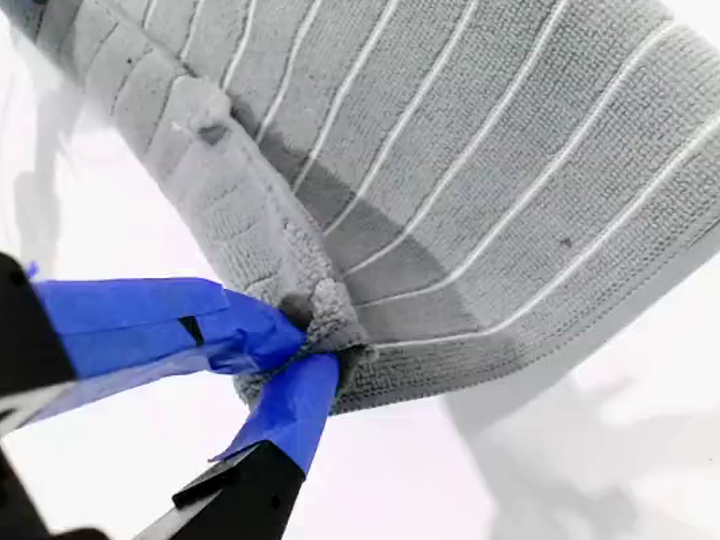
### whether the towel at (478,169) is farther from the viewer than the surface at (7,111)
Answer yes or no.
no

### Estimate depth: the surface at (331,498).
223mm

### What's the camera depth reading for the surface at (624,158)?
141mm

